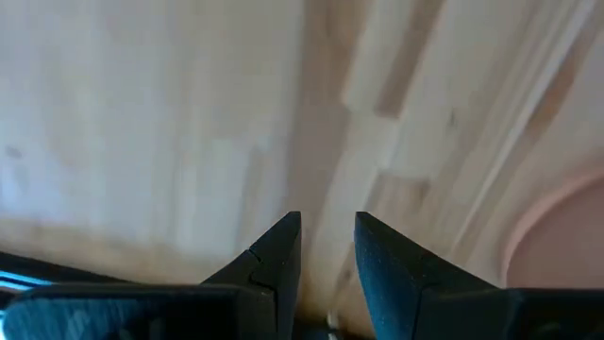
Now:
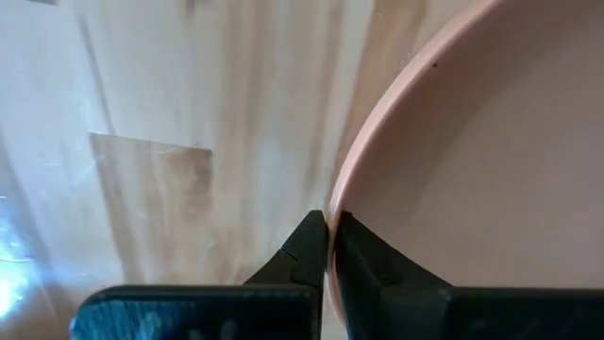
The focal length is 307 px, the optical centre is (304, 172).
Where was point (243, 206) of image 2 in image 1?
[433, 214]
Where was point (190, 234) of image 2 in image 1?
[399, 227]
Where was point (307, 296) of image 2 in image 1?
on the gripper
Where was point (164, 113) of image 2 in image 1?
[418, 166]
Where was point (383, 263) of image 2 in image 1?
on the gripper
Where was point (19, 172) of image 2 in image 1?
[333, 185]
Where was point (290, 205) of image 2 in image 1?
[457, 215]
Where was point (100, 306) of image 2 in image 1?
on the gripper
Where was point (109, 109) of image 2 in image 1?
[394, 161]
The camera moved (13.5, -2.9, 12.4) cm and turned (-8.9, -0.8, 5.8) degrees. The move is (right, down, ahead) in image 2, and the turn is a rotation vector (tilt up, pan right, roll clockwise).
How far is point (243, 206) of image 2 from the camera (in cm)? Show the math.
Same point in image 1: (433, 214)
Lens distortion: small
Without the rotation = (433, 214) rotated by (8.9, 0.8, -5.8) degrees = (438, 153)
Shift in x = 438 - 243 = 195 px
Pixels from centre = 438 - 304 = 134 px
Depth = (focal length * move right - pixels from centre * move ahead) / shift = (307 * 13.5 - 134 * 12.4) / 195 = (4144.5 - 1661.6) / 195 = 2482.9 / 195 = 12.7 cm
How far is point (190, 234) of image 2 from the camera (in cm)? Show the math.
Same point in image 1: (399, 227)
Lens distortion: small
Without the rotation = (399, 227) rotated by (8.9, 0.8, -5.8) degrees = (405, 169)
Shift in x = 405 - 190 = 215 px
Pixels from centre = 405 - 304 = 101 px
Depth = (focal length * move right - pixels from centre * move ahead) / shift = (307 * 13.5 - 101 * 12.4) / 215 = (4144.5 - 1252.4) / 215 = 2892.1 / 215 = 13.5 cm
